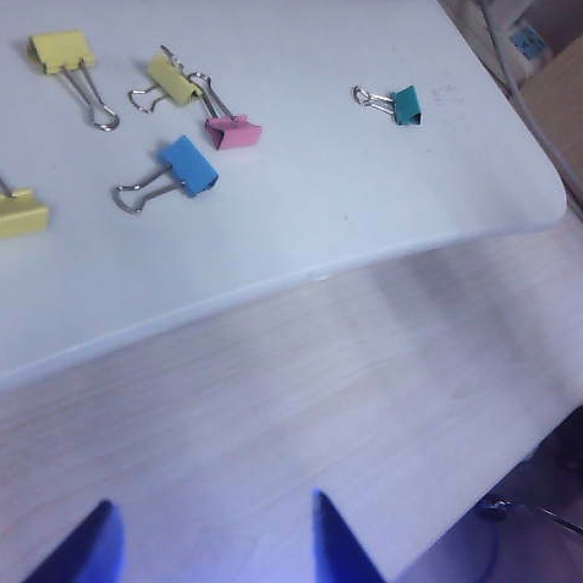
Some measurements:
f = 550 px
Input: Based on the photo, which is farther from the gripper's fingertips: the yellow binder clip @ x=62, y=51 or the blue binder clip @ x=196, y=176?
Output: The yellow binder clip.
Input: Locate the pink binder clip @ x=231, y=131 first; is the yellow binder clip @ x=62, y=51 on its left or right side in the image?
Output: Left.
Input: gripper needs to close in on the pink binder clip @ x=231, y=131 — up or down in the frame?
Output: Up.
